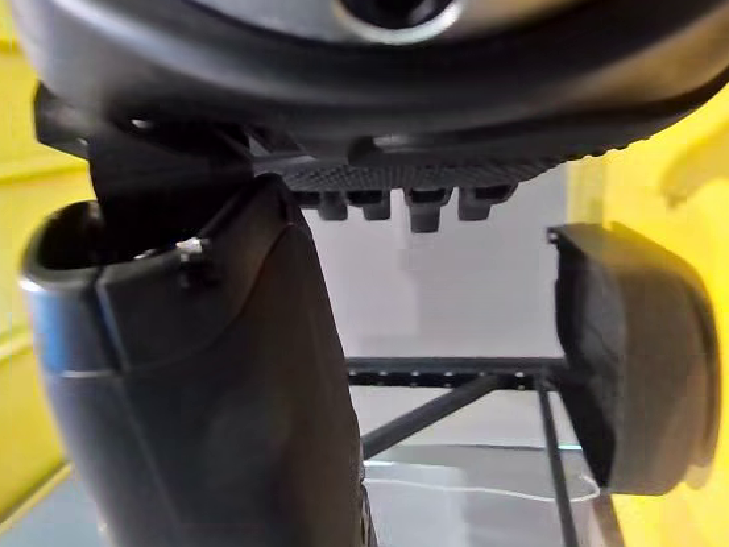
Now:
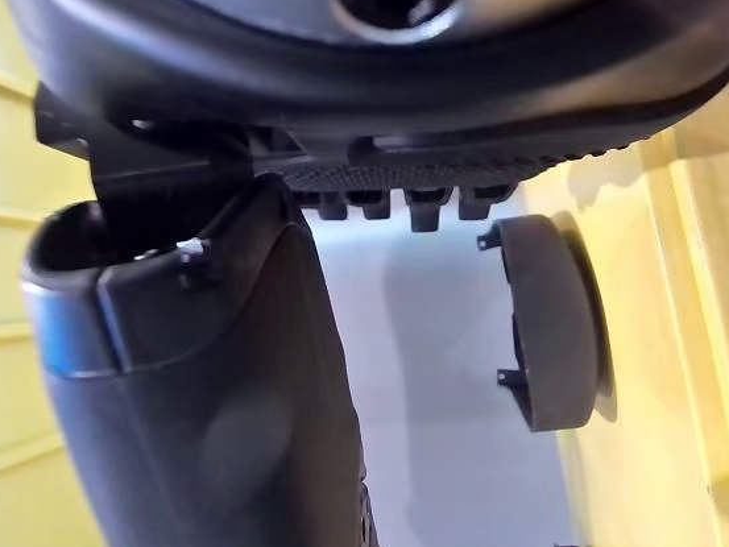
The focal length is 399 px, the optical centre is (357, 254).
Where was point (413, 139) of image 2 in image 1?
on the gripper
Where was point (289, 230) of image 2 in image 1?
on the gripper
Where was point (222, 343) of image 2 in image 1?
on the gripper
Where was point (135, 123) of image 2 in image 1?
on the gripper
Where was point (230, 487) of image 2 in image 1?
moved
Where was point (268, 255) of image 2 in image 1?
on the gripper
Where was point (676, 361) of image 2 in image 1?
out of view
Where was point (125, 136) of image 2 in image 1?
on the gripper
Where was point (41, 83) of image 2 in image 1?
on the gripper
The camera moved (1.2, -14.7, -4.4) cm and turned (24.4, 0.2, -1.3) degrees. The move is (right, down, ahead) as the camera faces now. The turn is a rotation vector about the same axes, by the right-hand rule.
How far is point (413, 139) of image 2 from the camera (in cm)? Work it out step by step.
Match in image 1: it moves with the camera, so can't triangulate
Depth ~ 6.5 cm
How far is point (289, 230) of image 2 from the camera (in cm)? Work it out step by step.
Match in image 1: it moves with the camera, so can't triangulate
Depth ~ 7.6 cm
